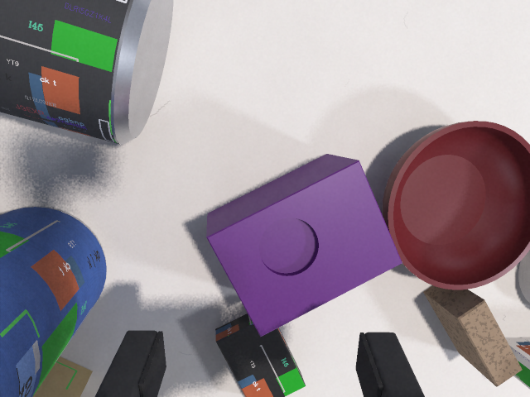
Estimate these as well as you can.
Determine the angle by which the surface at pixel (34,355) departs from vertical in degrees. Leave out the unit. 0
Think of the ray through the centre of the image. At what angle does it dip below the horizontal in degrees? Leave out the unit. 77
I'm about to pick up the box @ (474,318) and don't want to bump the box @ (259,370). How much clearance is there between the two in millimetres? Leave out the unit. 89
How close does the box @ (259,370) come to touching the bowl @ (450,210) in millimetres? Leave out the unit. 75
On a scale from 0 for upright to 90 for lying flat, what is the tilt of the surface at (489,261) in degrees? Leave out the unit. 21
